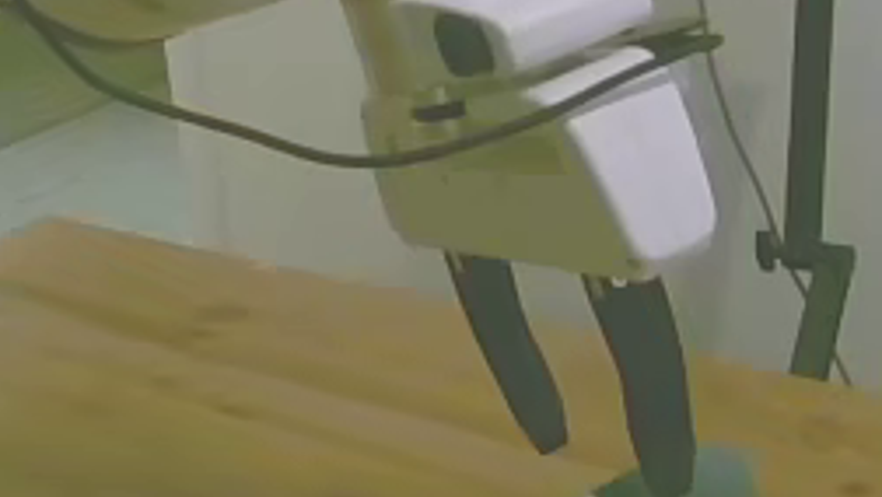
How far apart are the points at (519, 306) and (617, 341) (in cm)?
9.6
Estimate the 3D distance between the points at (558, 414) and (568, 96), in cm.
20.1
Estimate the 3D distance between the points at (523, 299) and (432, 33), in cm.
15.9
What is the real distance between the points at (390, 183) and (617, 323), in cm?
15.1
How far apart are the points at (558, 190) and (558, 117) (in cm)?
4.1
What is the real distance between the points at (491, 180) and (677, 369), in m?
0.097
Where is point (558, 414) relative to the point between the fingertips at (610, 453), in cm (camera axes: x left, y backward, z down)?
1.3, -3.8, -0.6
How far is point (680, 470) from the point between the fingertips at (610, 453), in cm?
4.8
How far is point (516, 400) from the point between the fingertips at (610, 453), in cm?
5.0
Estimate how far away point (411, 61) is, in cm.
51.3
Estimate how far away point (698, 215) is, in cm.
46.2
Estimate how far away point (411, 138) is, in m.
0.595
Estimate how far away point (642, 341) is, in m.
0.502
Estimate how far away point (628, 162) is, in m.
0.457
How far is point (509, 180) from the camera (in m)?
0.520
